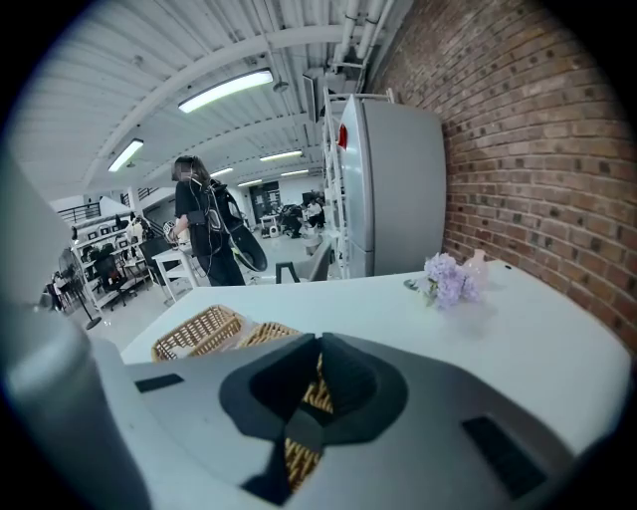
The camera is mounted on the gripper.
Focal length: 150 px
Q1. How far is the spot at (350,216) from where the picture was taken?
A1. That's 42.2 in.

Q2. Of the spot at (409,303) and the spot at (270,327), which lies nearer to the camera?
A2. The spot at (270,327) is in front.

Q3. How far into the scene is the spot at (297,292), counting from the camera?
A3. That's 16.2 in.

